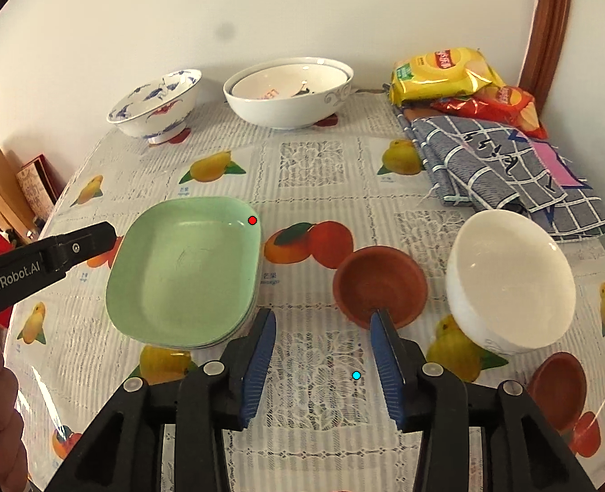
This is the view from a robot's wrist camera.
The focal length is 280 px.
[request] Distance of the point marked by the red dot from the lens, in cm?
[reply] 24.0 centimeters
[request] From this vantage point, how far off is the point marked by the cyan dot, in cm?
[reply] 18.9 centimeters
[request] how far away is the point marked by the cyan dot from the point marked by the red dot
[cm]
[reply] 15.3 centimeters
